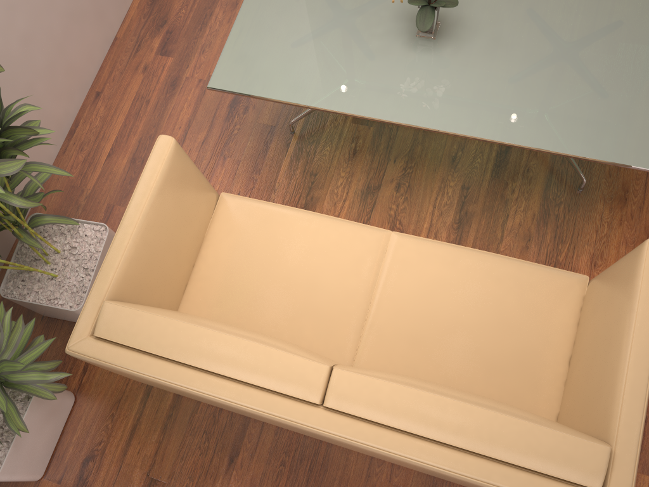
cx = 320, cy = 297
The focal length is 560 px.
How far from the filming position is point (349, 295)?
2.19 m

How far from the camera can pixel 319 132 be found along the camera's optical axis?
2915 millimetres

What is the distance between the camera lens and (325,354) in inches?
84.4

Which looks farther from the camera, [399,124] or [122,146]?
[122,146]

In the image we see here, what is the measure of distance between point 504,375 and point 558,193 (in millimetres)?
1086

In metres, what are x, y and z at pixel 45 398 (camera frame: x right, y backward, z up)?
(-1.12, -2.27, -0.41)

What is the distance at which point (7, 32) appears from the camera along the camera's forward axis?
260 cm

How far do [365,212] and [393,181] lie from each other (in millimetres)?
212

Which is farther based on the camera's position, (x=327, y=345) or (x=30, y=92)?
(x=30, y=92)

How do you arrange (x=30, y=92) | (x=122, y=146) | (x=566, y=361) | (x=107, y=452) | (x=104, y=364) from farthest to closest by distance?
1. (x=122, y=146)
2. (x=30, y=92)
3. (x=107, y=452)
4. (x=566, y=361)
5. (x=104, y=364)

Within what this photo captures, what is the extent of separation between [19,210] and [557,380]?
2.28 metres

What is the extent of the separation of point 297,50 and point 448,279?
1.18 meters

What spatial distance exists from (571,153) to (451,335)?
0.81 meters

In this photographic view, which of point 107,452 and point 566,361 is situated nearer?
point 566,361

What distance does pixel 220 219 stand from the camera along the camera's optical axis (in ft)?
7.77

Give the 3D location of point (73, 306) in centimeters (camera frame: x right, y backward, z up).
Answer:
(-109, -247, -4)

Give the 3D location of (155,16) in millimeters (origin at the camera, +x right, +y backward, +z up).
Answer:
(-975, -3314, 1668)

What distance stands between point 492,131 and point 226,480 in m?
1.81

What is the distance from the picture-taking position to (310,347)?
2.16 meters

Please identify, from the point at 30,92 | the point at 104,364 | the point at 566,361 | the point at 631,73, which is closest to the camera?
the point at 104,364

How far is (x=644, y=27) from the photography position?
2204 mm

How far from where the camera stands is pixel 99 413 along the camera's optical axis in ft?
8.56

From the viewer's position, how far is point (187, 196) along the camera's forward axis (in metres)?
2.19
